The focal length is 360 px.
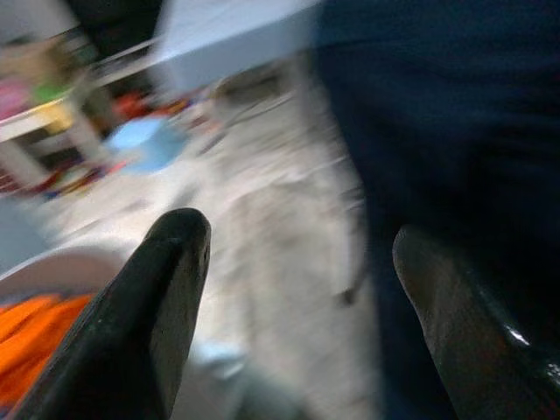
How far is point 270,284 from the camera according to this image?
1016 millimetres

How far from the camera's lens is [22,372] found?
310 mm

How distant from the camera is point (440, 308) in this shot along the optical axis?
7.9cm

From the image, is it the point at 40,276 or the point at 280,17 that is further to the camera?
the point at 40,276

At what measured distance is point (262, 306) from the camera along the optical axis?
972mm

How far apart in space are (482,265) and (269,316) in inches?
36.35

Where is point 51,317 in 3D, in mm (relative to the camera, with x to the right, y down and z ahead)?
(-232, 108, 350)

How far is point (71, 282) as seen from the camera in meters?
0.466

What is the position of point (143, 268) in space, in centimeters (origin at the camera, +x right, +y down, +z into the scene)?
(-2.7, 1.2, 6.8)

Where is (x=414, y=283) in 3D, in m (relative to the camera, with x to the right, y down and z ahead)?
(0.034, 0.020, 0.093)

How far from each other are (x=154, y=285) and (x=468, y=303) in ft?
0.195

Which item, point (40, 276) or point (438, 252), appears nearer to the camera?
point (438, 252)

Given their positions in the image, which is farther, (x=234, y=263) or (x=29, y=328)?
(x=234, y=263)

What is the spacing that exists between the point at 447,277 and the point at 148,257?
2.47 inches

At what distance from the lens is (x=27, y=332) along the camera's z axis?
0.330 m

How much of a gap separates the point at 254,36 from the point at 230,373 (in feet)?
1.654

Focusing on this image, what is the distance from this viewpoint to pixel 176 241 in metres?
0.078

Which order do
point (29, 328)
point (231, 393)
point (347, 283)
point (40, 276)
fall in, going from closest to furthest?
point (29, 328) < point (40, 276) < point (231, 393) < point (347, 283)

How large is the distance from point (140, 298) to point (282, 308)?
0.926m

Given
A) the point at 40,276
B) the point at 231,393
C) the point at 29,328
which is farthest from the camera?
the point at 231,393

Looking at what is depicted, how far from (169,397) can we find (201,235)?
3.7 cm

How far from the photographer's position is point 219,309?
1.007m

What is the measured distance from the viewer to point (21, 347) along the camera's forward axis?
31.6 cm
